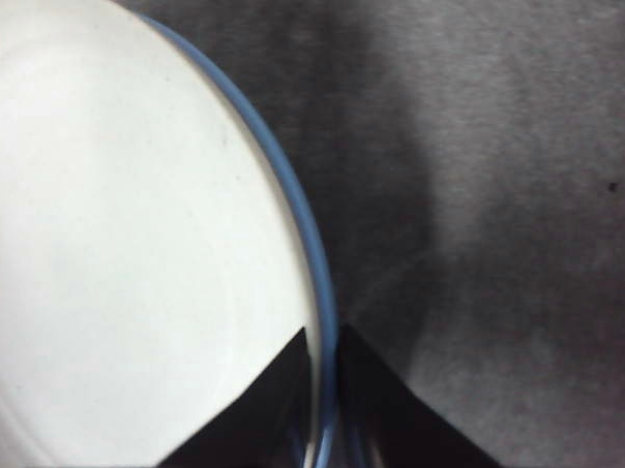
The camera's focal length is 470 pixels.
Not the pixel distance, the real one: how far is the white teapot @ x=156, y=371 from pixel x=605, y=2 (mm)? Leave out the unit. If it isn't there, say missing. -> missing
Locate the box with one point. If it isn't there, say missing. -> missing
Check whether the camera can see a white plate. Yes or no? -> Yes
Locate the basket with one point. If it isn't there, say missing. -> missing
